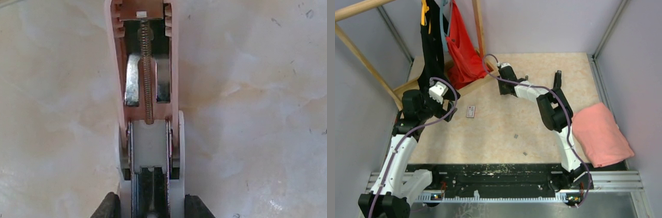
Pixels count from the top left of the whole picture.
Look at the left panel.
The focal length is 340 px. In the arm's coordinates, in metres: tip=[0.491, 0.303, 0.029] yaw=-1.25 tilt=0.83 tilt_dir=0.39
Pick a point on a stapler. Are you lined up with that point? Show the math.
Stapler: at (145, 57)
Going straight down, the gripper lands at: (159, 200)
Offset right in the image ≈ -0.004 m
Offset up in the image ≈ 0.056 m
Image right, in the arm's axes = (cos(yaw), sin(yaw)) = (cos(-1.25), sin(-1.25)) = (0.315, -0.949)
Image up, in the arm's axes = (-sin(yaw), cos(yaw)) = (0.949, 0.315)
Move = offset right * image right + offset up * image up = -0.004 * (0.315, -0.949) + 0.056 * (0.949, 0.315) = (0.052, 0.021) m
Goal = tip + move = (0.491, 0.303) + (0.052, 0.021) = (0.543, 0.324) m
Length of the move = sqrt(0.052^2 + 0.021^2) = 0.056 m
Lined up (within 0.02 m)? 0.056 >= 0.02, so no
